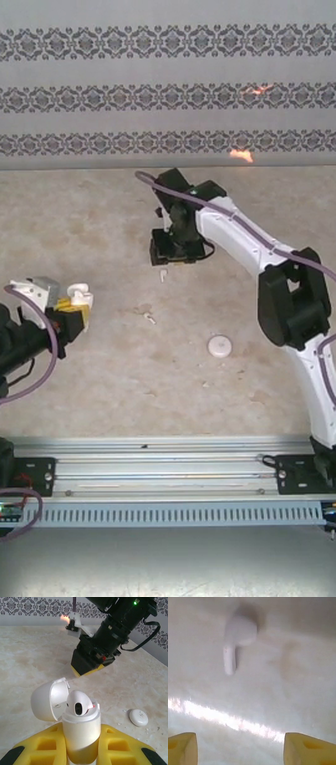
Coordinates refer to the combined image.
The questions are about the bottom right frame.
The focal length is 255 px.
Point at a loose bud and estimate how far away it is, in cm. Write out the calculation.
Position in the image: (239, 636)
Edges: (223, 658), (249, 618)
Span in the image = sqrt((249 - 223)**2 + (658 - 618)**2) = 48 px
Real span ~ 2.6 cm
Distance = focal length * real span / span in the image = 255 * 2.6 / 48 = 13.8 cm
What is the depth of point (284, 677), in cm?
13.6
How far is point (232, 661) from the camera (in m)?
0.140
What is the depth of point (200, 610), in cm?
13.6
